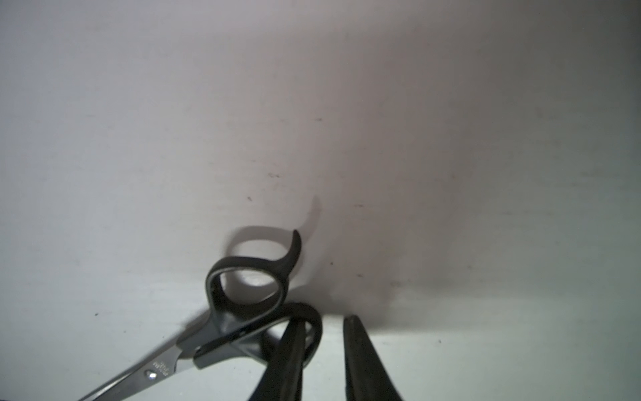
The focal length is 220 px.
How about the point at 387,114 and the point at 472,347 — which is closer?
the point at 387,114

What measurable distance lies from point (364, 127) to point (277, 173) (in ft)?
0.11

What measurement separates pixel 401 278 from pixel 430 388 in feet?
0.18

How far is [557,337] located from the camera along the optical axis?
0.09 meters

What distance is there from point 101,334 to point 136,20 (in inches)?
4.87

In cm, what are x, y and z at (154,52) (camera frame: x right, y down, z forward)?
(-5.4, -4.4, 7.3)

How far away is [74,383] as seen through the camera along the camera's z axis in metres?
0.11

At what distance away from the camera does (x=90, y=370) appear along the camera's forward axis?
110 mm

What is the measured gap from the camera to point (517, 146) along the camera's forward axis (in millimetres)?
76

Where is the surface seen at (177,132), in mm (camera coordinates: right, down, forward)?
(-50, -22, 79)

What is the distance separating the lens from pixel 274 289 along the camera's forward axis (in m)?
0.09

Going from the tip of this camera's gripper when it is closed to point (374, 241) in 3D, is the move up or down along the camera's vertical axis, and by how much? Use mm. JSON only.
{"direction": "up", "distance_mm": 35}

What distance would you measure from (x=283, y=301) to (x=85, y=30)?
11.0 centimetres

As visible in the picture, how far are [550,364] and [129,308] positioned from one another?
18.4 cm

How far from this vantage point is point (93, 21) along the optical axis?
72 millimetres

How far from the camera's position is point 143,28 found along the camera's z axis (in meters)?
0.07

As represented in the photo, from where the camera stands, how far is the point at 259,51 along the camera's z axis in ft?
0.23

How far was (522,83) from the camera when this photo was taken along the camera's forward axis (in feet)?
0.23

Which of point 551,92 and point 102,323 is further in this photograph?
point 102,323

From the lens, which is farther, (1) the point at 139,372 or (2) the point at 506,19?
(1) the point at 139,372

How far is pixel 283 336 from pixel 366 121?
0.08 meters

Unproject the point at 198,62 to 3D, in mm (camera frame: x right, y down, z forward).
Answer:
(-40, -42, 73)

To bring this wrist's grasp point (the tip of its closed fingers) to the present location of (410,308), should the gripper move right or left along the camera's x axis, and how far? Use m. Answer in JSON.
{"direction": "right", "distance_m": 0.037}

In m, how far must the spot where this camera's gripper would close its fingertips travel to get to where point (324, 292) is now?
0.01

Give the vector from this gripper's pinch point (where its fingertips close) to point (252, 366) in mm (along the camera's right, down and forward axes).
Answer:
(-33, 23, 10)
